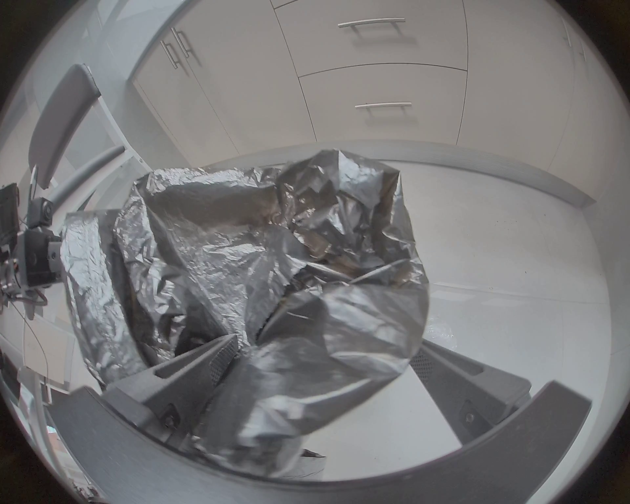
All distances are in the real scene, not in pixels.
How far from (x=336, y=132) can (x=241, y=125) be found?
37.5 centimetres

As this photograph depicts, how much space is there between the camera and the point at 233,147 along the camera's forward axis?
0.64 meters

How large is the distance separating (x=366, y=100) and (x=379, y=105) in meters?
0.04

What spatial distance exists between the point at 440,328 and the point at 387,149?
567mm

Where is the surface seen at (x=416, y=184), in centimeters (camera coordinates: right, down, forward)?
(32.0, -21.3, 46.6)

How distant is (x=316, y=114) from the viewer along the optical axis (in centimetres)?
44.3

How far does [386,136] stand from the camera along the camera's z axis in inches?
17.23

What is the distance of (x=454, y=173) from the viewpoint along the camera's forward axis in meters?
0.45

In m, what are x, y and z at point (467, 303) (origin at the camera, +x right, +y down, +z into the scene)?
(0.308, 0.104, 0.265)

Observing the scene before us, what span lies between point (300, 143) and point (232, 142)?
324 mm

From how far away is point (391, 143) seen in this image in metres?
0.48

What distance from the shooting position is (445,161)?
1.515 ft

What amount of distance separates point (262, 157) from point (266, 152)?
0.05m

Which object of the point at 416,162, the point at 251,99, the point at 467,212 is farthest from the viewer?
the point at 416,162

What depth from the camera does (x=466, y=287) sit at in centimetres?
28.1

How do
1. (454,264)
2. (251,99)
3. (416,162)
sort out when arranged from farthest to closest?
1. (416,162)
2. (251,99)
3. (454,264)

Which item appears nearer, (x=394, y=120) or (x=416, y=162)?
(x=394, y=120)

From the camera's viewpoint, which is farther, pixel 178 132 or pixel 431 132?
pixel 178 132

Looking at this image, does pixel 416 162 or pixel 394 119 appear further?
pixel 416 162

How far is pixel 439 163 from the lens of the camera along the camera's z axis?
0.48 metres

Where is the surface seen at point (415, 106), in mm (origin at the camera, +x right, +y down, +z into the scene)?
(269, -391, 328)

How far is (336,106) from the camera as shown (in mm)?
405

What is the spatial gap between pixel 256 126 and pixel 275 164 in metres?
0.24
